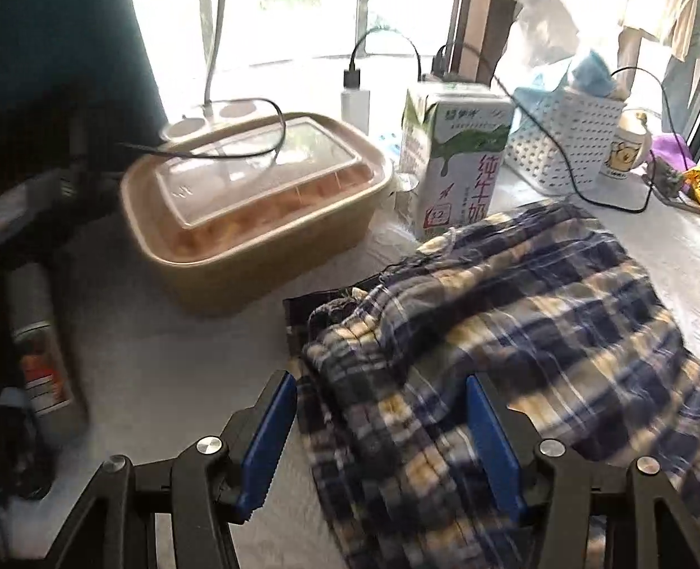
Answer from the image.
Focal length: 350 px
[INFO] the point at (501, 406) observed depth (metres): 0.085
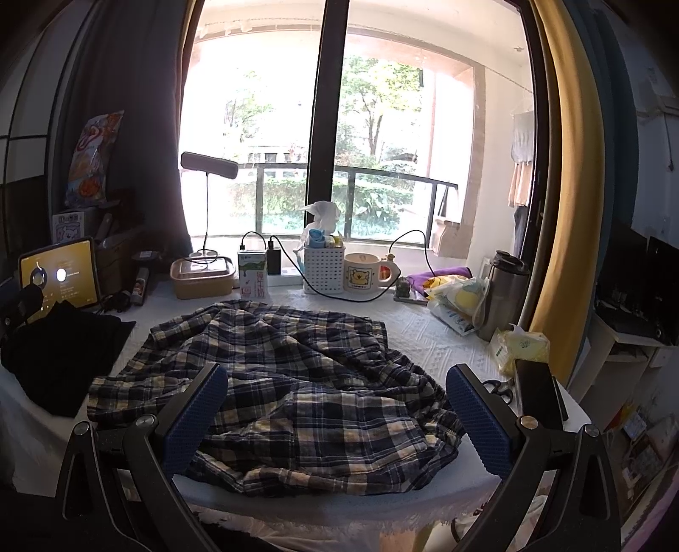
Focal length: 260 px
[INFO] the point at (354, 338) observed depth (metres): 0.380
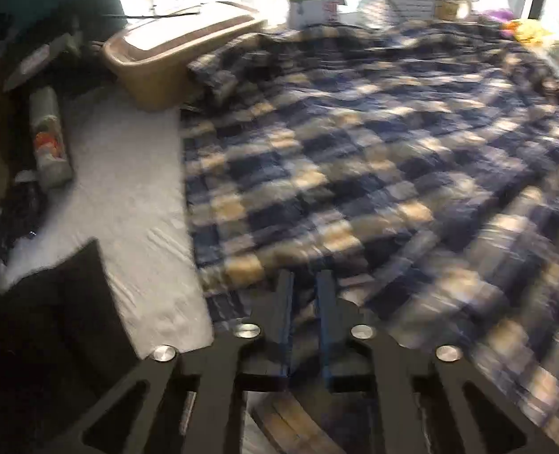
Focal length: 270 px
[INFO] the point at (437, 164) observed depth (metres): 0.150
